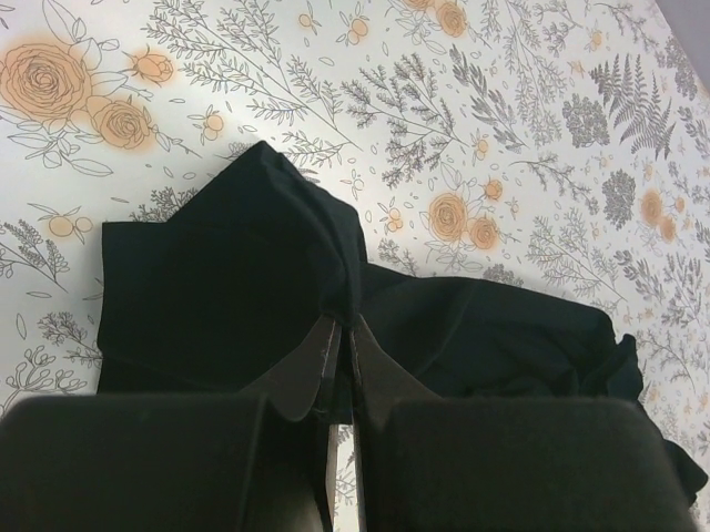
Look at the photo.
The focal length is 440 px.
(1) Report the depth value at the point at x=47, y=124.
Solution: Around 23.1 centimetres.
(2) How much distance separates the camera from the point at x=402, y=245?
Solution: The point at x=402, y=245 sits about 33.5 centimetres away.
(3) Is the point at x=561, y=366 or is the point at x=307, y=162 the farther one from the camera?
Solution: The point at x=561, y=366 is further.
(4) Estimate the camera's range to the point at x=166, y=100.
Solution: Its depth is about 25.7 centimetres.
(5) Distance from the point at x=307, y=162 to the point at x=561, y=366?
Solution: Around 26.7 centimetres, point to point.
